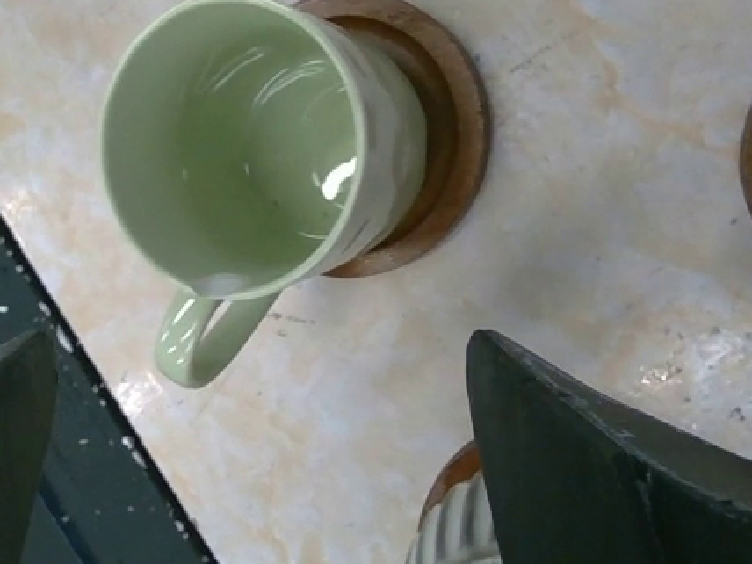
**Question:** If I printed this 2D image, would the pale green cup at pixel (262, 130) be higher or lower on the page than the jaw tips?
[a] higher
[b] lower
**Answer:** a

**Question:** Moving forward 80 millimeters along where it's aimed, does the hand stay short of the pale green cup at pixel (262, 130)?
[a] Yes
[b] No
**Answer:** a

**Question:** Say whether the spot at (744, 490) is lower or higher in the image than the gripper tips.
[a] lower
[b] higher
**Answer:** a

